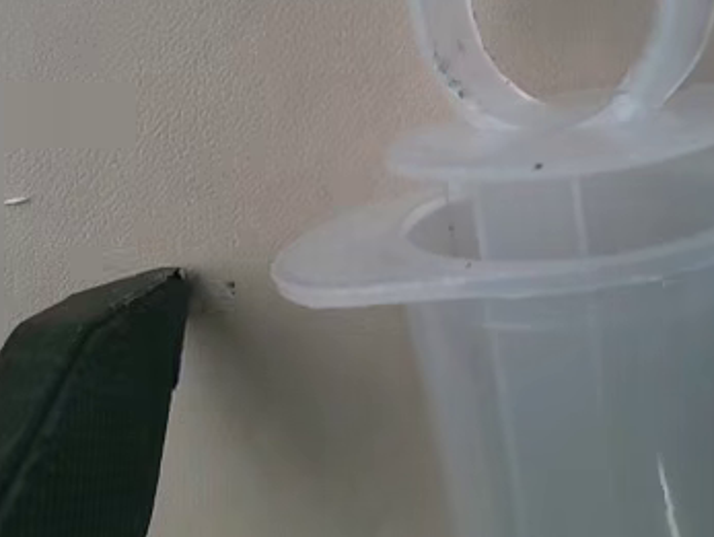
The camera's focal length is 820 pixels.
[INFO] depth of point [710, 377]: 79 mm.
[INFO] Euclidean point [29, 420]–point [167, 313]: 24 mm.
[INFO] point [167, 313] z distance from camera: 87 mm.
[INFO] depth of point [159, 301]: 86 mm.
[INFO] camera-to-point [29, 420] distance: 65 mm.
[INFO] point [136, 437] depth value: 82 mm.
